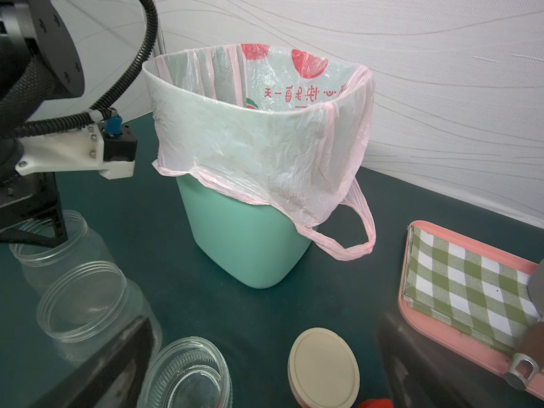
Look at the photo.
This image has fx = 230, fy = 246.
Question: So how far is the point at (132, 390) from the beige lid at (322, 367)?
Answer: 25 centimetres

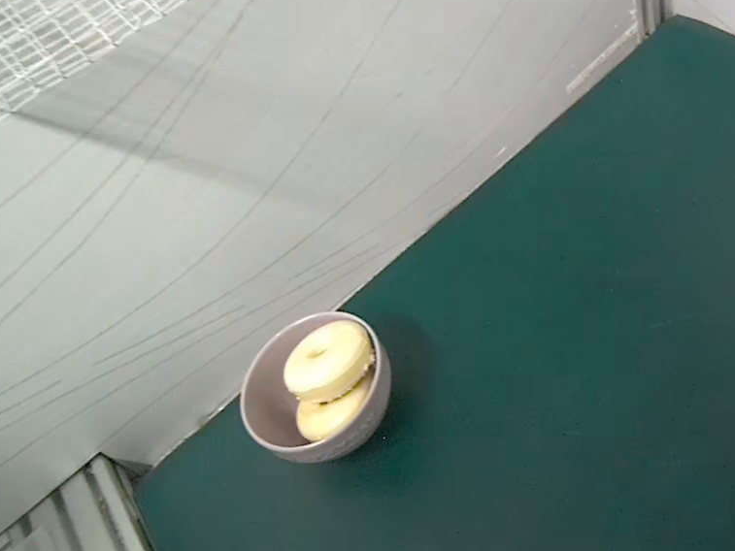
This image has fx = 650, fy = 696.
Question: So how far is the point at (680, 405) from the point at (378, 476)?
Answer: 25 centimetres

